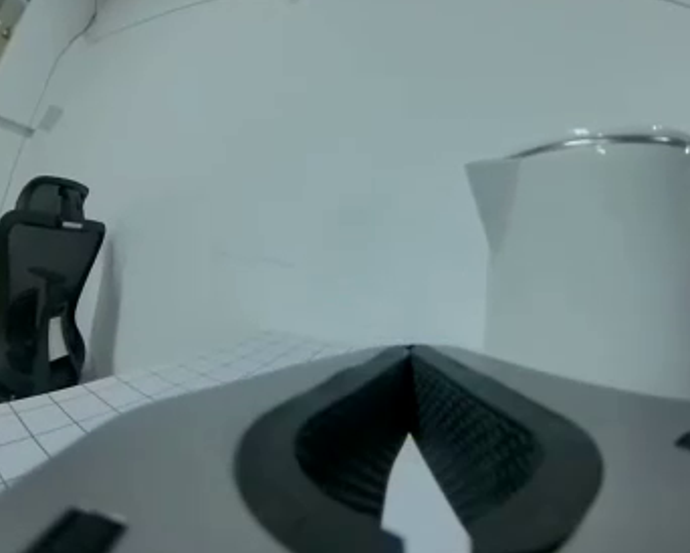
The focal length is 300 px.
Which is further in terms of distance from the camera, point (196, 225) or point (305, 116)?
point (196, 225)

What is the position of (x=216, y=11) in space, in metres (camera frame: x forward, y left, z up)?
(1.005, 0.630, 1.097)

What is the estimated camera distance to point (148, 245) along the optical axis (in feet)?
3.725

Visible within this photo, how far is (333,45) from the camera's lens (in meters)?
0.854

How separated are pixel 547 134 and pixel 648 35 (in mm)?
626

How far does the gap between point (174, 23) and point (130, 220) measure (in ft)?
3.071

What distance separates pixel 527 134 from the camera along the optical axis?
69.9 cm

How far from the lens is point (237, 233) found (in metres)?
1.000

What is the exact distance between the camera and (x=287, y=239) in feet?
3.101

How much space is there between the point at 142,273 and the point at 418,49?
1301 millimetres

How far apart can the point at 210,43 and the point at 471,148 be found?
3.739 ft

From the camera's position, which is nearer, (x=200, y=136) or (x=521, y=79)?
(x=521, y=79)

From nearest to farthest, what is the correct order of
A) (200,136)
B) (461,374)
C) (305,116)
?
1. (461,374)
2. (305,116)
3. (200,136)

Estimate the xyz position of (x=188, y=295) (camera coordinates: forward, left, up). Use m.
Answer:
(1.083, 0.551, -0.082)

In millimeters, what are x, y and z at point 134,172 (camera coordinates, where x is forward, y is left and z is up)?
(1152, 900, 382)

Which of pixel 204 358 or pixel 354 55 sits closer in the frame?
pixel 204 358

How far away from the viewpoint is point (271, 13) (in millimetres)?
922

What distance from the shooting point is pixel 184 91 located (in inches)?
41.63

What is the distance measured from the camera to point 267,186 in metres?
0.956

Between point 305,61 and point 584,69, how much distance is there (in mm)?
944

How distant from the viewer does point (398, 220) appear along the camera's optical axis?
33.00 inches

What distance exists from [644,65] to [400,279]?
1.095 m

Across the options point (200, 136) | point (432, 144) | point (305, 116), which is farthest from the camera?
point (200, 136)
